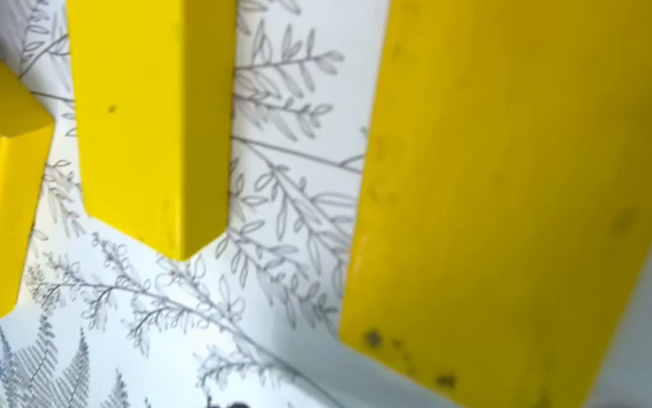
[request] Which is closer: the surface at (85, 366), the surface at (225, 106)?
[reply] surface at (225, 106)
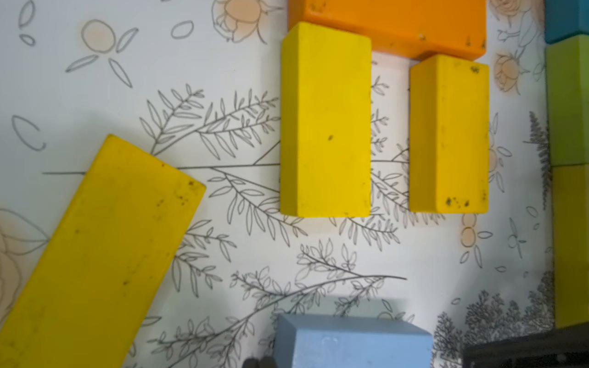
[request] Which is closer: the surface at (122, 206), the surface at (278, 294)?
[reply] surface at (122, 206)
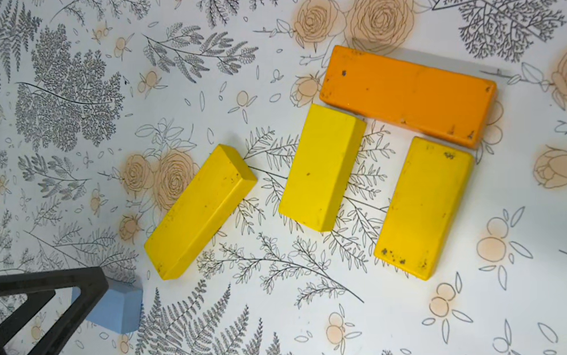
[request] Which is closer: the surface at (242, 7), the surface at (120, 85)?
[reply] surface at (242, 7)
